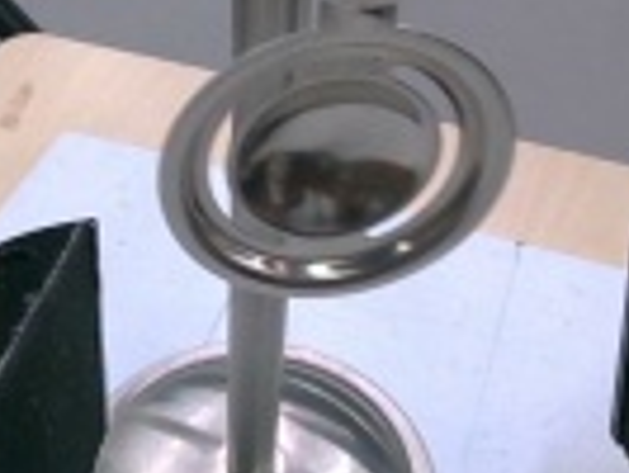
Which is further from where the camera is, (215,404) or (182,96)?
(182,96)

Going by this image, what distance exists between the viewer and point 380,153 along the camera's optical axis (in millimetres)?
209

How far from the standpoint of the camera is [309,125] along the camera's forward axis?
0.207 m

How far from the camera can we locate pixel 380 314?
0.482m

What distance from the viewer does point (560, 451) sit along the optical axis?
0.436 metres

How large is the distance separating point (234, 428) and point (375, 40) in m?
0.222

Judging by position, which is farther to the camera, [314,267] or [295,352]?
[295,352]

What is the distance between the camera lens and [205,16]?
5.735ft

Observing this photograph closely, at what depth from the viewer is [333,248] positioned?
216 millimetres

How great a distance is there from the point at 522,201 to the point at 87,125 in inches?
9.87

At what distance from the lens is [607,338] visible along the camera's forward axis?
1.578ft

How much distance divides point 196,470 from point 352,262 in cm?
22.0

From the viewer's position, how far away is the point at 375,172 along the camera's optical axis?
21.1 cm

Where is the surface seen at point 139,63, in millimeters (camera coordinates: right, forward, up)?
(-110, 640, 108)

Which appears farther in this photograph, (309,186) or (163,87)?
(163,87)

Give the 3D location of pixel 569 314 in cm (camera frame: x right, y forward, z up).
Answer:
(12.0, 49.0, -3.7)

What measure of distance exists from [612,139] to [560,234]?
1.113m

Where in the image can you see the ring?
(347, 163)
